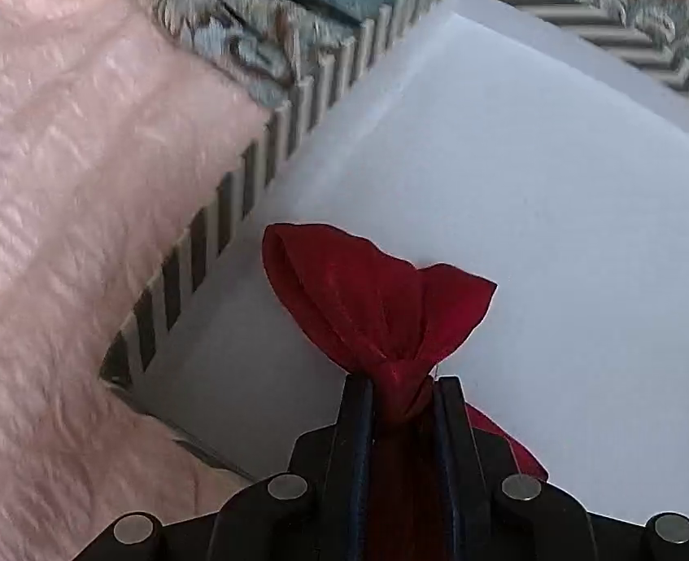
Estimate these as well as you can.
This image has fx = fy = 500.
How far into the scene is the spot at (80, 435), counting from the camera? Report lengths in centimeters. Digits only. Answer: 12.2
Distance, the spot at (653, 397) to the spot at (80, 435)? Report lengths in centimeters. Digits only. Answer: 17.7
The spot at (119, 407) and the spot at (285, 499): which one is nearer to the camera? Answer: spot at (285, 499)
What distance is the spot at (653, 397) from the camera at? Report lengths in centimeters. Digits only. Answer: 14.0
How far into the scene is the spot at (159, 43), counting from the camera? Report lengths in centimeters. Digits only. Answer: 20.7
What depth does the camera see the spot at (532, 400) at? Report lengths in centimeters. Digits only. Answer: 13.9
How far apart are the spot at (159, 43) and the spot at (285, 499) in real space, point to point? Report lengths in centimeters. Digits only. Answer: 21.2
